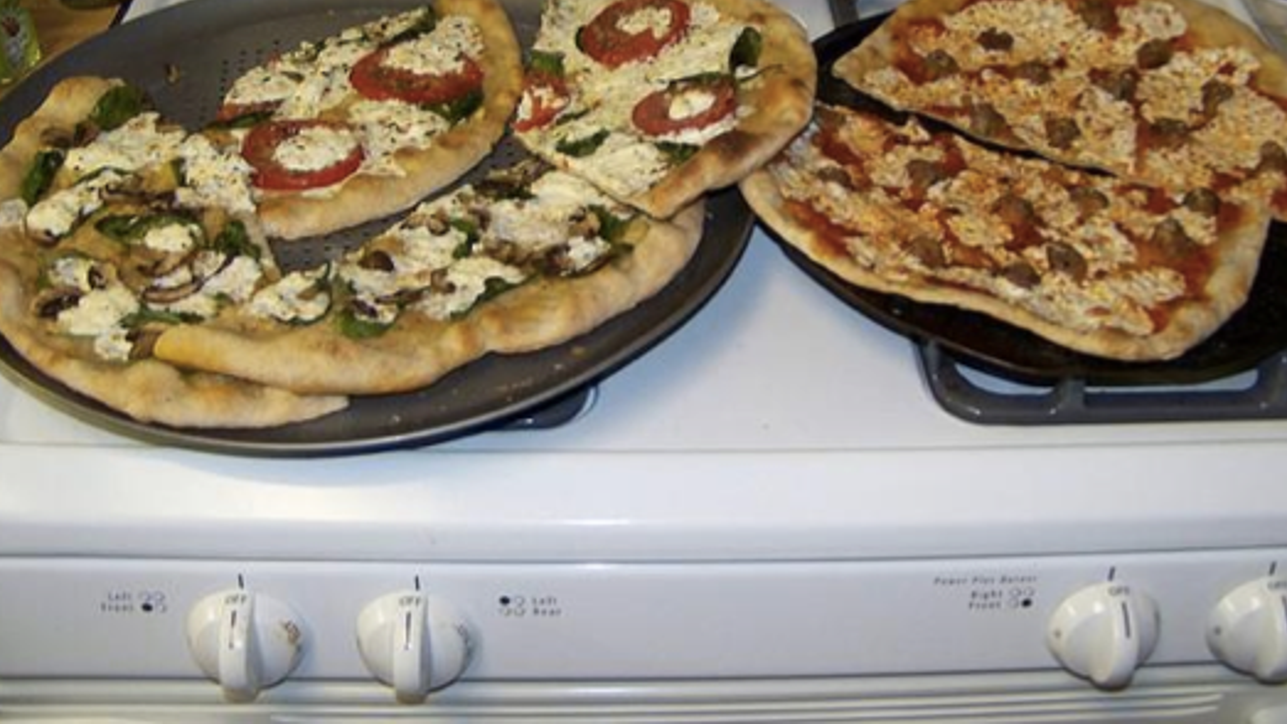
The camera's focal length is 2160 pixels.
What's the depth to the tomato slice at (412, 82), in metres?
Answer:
around 1.10 metres
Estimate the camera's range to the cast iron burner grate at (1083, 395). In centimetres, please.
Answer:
around 93 centimetres
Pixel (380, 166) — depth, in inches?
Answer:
around 41 inches
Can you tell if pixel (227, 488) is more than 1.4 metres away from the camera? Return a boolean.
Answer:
false
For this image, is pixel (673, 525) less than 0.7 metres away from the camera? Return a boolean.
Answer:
false
